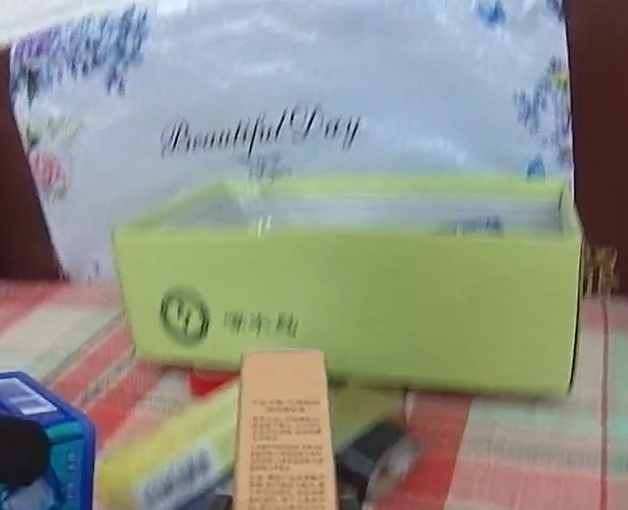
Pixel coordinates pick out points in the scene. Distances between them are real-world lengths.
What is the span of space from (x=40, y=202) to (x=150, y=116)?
0.551 feet

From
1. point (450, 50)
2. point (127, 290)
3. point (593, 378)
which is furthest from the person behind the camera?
point (450, 50)

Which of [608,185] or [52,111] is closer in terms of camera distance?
[608,185]

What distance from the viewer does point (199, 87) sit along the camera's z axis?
491mm

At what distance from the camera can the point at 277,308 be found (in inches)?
14.02

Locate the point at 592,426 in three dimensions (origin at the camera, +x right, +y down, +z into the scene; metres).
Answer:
(0.155, 0.089, 0.313)

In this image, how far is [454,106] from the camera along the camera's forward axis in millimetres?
436

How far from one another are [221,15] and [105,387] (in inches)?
11.49

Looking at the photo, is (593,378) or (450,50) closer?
(593,378)

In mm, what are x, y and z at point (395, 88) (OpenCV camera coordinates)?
(60, -122, 445)

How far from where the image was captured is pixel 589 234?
43.7cm

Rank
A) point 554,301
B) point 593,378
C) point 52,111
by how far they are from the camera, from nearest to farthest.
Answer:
point 554,301
point 593,378
point 52,111

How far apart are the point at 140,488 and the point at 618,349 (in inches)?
11.80

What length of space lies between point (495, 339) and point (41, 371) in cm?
32.8

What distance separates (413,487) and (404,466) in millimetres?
12

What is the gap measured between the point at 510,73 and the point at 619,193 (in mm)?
115

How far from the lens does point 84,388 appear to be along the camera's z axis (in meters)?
0.412

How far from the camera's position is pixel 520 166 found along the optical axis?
43.6cm

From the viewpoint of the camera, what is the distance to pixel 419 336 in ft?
1.089

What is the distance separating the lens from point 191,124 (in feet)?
1.660

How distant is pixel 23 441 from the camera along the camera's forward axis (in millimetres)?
132

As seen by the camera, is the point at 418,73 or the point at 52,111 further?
the point at 52,111

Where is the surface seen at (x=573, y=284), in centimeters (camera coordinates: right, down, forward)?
(12.8, 1.1, 29.4)
